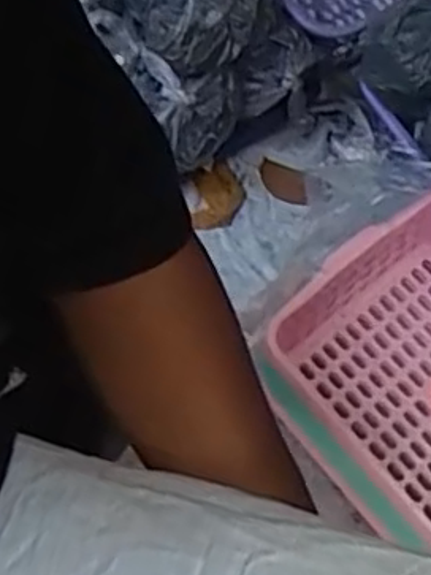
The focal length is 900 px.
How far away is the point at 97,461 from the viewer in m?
0.453

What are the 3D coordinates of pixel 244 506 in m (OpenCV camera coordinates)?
(0.014, 0.097, 0.417)

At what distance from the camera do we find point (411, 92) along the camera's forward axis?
34.86 inches

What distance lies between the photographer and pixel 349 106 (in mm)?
1069

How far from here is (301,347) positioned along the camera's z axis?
2.729 ft

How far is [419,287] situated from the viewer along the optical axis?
86.7 cm

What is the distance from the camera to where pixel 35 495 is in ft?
1.485

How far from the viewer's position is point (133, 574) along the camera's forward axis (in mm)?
410

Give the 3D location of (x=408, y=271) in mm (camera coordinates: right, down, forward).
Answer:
(189, -15, 869)

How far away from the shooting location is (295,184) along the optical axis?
1.039 meters

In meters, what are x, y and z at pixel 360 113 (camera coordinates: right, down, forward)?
(0.175, -0.211, 1.060)

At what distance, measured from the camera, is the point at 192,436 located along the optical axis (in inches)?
17.49

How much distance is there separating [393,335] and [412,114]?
23.3 cm
